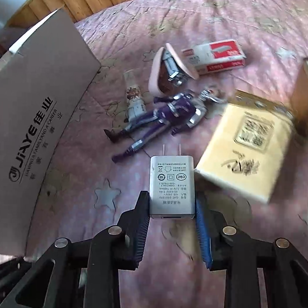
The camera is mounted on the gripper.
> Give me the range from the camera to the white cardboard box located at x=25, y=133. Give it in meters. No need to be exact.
Approximately 0.15 m
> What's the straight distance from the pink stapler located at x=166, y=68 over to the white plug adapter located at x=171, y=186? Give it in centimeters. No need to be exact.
Approximately 12 cm
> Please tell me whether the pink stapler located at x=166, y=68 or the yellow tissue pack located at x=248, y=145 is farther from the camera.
The pink stapler
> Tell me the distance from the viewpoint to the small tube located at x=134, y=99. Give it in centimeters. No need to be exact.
Approximately 18 cm
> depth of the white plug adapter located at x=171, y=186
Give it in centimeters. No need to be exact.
Approximately 11 cm
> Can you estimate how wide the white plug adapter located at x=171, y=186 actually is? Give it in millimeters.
Approximately 29 mm
